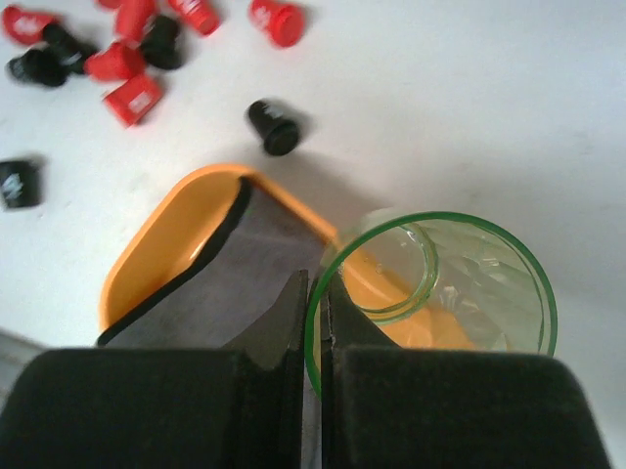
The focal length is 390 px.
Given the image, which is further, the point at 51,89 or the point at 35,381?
the point at 51,89

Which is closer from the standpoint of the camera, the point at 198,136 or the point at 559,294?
the point at 559,294

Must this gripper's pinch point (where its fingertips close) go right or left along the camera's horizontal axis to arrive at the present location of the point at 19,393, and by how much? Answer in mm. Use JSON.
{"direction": "left", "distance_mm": 20}

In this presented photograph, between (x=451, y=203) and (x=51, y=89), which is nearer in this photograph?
(x=451, y=203)

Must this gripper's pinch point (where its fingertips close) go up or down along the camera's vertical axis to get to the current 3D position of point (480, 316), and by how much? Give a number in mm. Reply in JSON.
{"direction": "down", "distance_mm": 19}

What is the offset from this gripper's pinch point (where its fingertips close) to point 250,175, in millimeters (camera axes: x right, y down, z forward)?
(-38, -60, 112)

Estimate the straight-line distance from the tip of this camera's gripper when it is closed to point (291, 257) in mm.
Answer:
144

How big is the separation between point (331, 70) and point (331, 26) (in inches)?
1.62

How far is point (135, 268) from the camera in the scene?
0.280 metres

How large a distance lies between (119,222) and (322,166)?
191mm

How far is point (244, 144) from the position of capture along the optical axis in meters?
0.335

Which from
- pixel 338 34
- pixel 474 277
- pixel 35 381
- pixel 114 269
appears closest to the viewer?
pixel 35 381

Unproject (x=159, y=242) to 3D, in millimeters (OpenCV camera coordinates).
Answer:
(-116, 4, 286)

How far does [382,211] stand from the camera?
0.304 metres

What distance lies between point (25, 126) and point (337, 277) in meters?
0.403

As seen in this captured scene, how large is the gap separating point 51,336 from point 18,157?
180 mm

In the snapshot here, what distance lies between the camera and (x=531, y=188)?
11.43 inches

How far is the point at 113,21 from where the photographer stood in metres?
0.374

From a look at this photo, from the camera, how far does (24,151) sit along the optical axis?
1.230 ft

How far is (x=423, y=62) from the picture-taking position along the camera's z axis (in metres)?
0.316

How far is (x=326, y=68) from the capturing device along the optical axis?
0.329m

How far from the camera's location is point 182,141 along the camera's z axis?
0.346 metres

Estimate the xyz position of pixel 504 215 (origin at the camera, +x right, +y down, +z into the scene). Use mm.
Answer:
(144, -16, 291)

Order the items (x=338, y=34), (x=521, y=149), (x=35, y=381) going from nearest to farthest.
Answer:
(x=35, y=381) < (x=521, y=149) < (x=338, y=34)

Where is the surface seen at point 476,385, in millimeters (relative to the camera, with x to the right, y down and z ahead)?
(13, 12, 32)

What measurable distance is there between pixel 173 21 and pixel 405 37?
205mm

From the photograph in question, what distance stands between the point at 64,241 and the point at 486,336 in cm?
36.4
